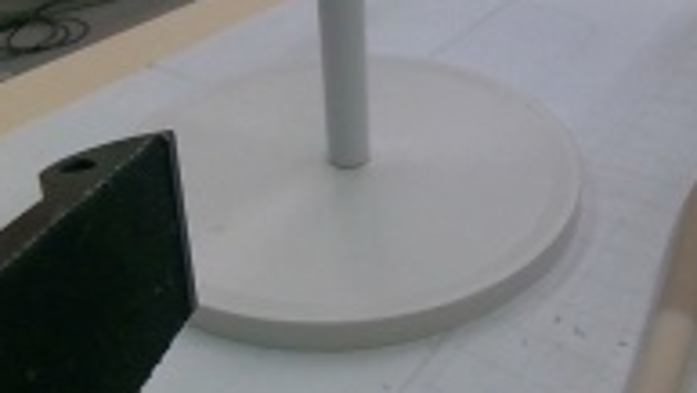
depth from camera for the point at (471, 369)
In inches, please. Number only.
10.5

Report the depth value at the point at (677, 218). In inches, please. Number only.
12.7

I'm checking: the point at (290, 178) further than 20 in from the camera? (Y/N)
N

How far into the scene is the point at (395, 340), counting from the camera? In inches, please. Number only.
11.0

Compare the depth of the point at (30, 351) and the point at (615, 243). Which is farther?
point at (615, 243)

What's the z-distance of the point at (427, 293) from the camera? In inches, please. Number only.
11.1

How far is the point at (615, 243) from the point at (395, 340)? In inches, please. Number only.
4.1

